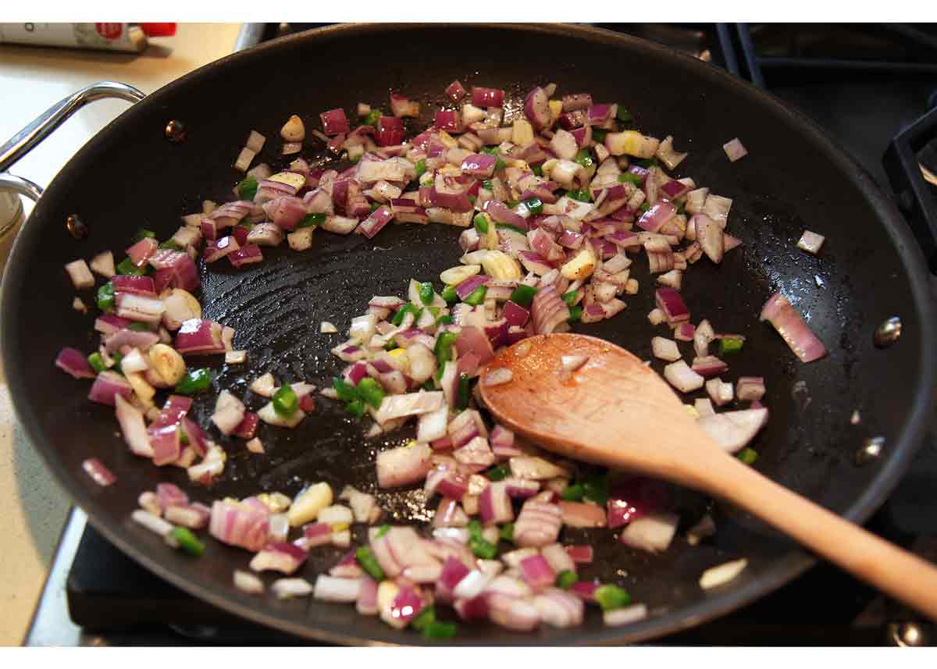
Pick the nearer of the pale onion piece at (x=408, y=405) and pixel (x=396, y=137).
The pale onion piece at (x=408, y=405)
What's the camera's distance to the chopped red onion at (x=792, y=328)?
47.2 cm
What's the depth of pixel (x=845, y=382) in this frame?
45.2 cm
